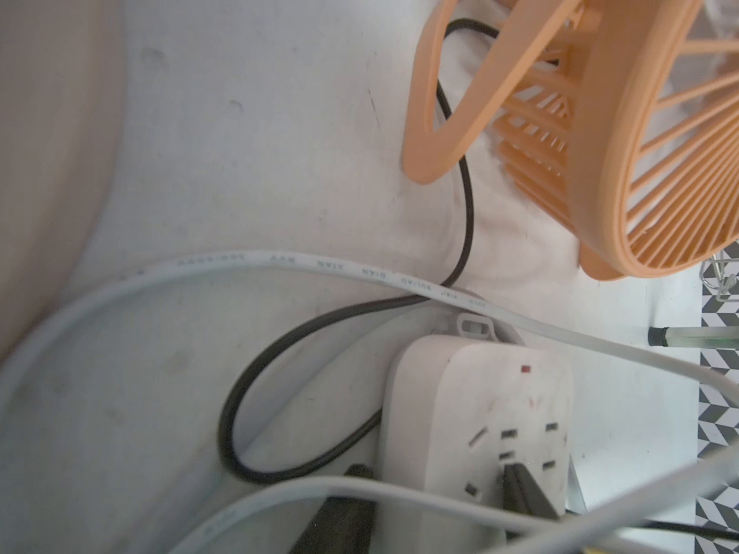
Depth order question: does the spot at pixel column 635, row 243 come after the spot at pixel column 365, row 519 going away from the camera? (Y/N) Y.
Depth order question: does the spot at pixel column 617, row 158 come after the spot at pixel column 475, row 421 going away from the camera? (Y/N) N.
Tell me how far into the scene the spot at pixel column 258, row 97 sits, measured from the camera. About 0.089 metres.
